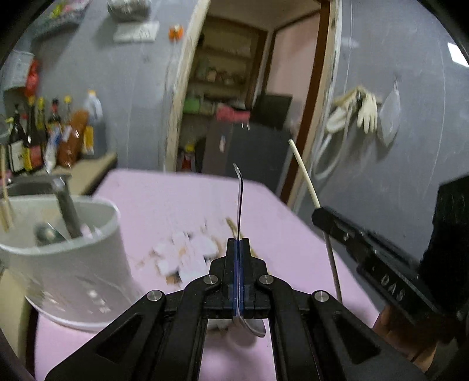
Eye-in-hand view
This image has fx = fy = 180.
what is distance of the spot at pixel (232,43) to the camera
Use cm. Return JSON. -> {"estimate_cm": 147.9}
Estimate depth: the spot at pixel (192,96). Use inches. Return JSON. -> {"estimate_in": 65.4}
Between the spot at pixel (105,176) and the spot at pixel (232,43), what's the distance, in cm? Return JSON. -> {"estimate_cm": 200.5}
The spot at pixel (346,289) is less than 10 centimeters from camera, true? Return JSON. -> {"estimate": false}
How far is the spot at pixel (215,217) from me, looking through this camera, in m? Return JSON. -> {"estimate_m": 0.353}
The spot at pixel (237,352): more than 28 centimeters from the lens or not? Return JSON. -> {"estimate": false}
